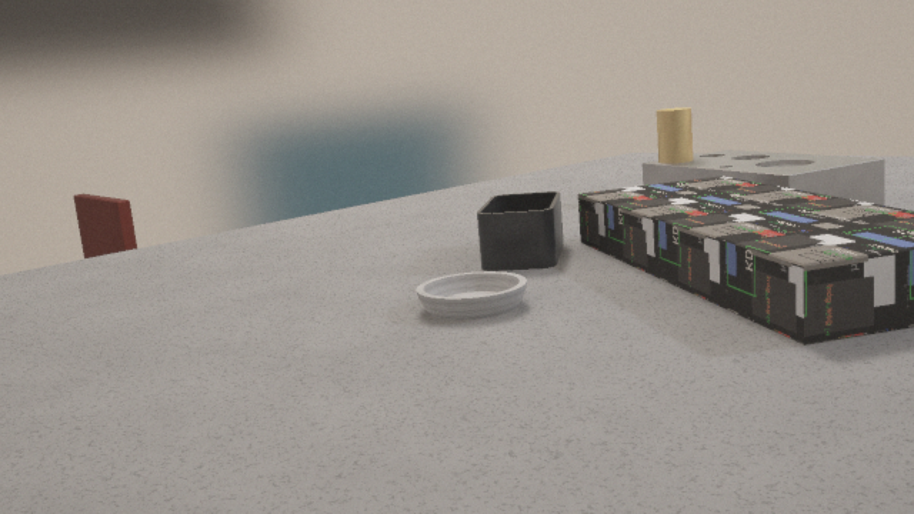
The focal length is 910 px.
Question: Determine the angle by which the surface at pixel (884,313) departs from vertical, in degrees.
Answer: 0

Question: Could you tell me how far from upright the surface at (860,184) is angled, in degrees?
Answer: 0

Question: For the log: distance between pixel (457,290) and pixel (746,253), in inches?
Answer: 6.3

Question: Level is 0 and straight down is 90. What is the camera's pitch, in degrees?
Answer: 12

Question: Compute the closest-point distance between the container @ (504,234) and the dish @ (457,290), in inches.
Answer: 2.2

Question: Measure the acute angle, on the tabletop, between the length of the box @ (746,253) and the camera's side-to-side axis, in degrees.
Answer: 77

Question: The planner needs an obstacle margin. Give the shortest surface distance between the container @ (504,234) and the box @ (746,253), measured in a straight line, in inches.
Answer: 0.5

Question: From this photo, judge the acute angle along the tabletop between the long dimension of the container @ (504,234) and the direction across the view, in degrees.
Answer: 80

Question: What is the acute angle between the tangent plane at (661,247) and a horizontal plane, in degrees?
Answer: 90

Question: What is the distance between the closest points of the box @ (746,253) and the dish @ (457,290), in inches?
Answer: 3.1

